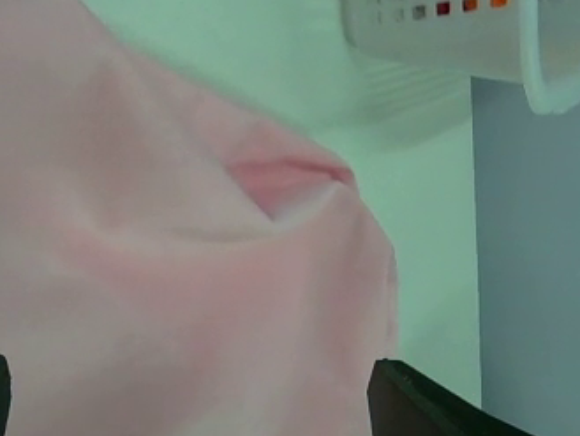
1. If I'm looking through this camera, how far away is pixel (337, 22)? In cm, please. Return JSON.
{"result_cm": 38.3}
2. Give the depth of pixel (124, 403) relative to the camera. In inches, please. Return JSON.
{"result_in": 9.6}
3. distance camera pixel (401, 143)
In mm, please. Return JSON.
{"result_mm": 462}
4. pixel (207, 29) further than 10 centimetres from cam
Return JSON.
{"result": true}
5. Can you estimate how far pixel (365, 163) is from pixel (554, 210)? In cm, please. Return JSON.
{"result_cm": 26.2}
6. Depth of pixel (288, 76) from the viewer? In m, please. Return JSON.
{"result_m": 0.342}
